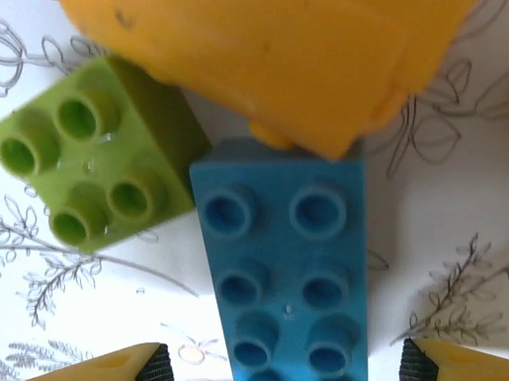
Q: From the camera, how far is the blue brick near 284,301?
1: 2.0 cm 2: 3.9 cm 3: 15.6 cm 4: 7.8 cm
A: 4
Q: In the eye-in-hand camera, how far vertically is the blue brick near 284,301 from the gripper's approach line?
1: 2.2 cm up 2: 2.2 cm down
A: 1
